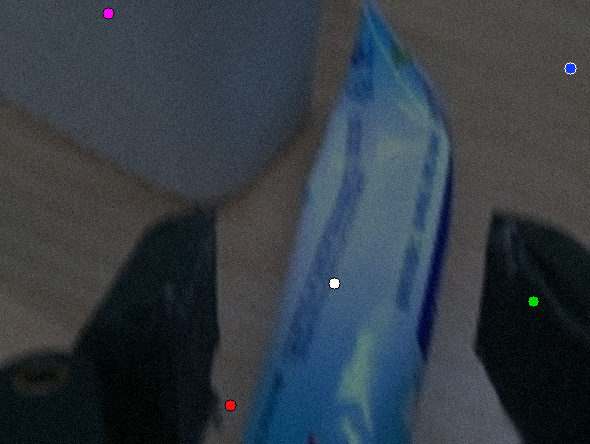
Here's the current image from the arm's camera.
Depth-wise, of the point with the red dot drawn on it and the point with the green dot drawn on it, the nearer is the point with the green dot drawn on it.
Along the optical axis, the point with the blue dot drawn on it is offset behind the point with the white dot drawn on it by 0.087 m.
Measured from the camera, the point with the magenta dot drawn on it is 0.155 m away.
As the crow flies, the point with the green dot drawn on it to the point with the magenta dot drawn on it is 0.117 m.
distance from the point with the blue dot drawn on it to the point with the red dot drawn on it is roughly 0.184 m
